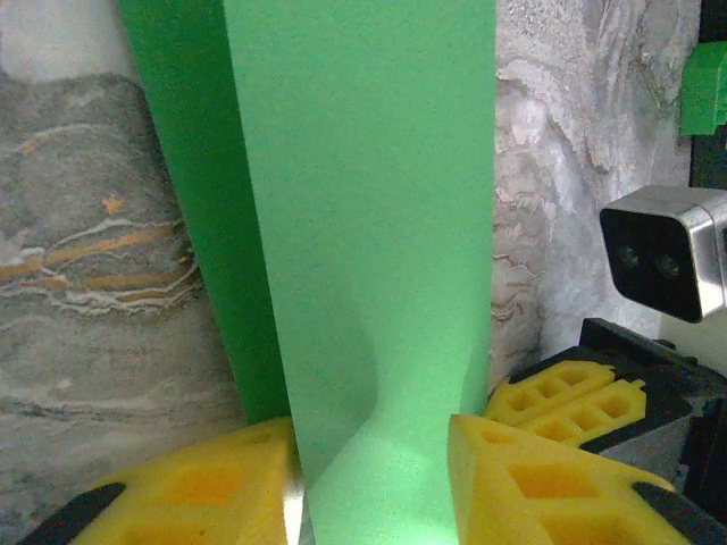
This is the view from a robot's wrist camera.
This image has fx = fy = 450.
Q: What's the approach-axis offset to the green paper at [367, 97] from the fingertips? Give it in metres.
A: roughly 0.007 m
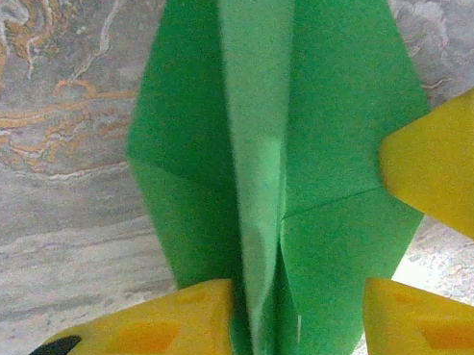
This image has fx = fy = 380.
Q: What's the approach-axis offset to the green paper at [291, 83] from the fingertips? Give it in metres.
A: roughly 0.040 m
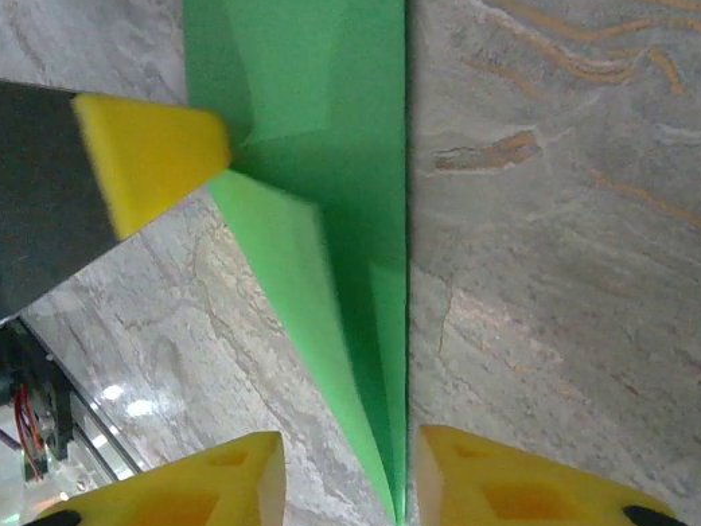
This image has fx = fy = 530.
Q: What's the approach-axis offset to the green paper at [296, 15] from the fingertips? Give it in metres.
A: roughly 0.084 m
